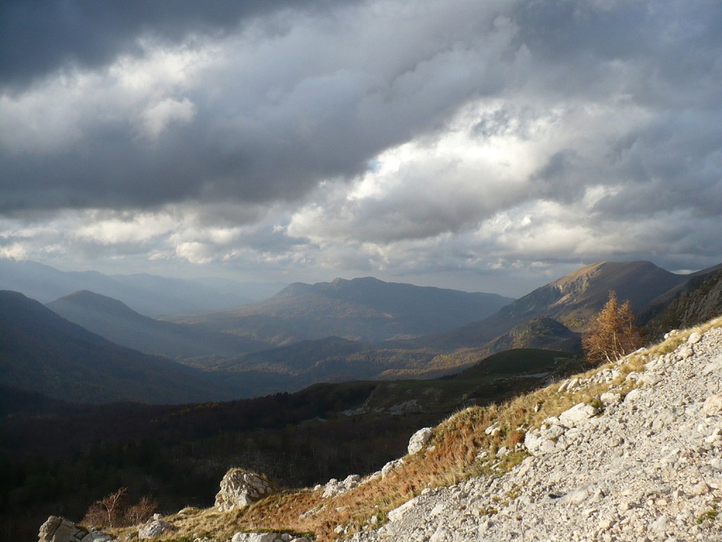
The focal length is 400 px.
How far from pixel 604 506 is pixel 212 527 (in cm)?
1991

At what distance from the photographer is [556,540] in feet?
33.9

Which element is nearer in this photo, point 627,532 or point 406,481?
point 627,532

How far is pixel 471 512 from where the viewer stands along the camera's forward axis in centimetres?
1343

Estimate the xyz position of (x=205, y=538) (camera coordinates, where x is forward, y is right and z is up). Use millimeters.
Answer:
(20547, -7909, -13625)

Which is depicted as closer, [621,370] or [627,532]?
[627,532]

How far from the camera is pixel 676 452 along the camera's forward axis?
11562 millimetres

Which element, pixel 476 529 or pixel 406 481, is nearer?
pixel 476 529

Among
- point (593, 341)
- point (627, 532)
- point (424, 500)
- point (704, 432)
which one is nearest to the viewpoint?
point (627, 532)

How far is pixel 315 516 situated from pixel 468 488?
27.8 ft

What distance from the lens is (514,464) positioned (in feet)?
51.9

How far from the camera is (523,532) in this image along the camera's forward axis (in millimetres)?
11320

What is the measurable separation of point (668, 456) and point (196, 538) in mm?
21496

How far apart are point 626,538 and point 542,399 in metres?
10.7

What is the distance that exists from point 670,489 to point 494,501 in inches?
208

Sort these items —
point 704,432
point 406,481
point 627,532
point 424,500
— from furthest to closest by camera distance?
1. point 406,481
2. point 424,500
3. point 704,432
4. point 627,532

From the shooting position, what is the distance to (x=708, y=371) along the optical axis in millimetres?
15453

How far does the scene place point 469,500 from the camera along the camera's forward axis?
47.1ft

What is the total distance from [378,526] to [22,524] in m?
95.9

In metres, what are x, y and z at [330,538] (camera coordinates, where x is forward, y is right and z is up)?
(15.83, -1.19, -10.50)

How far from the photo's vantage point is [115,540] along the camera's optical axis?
2403cm

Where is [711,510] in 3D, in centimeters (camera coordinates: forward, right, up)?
(900, 782, -533)

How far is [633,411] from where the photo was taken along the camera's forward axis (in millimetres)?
15219
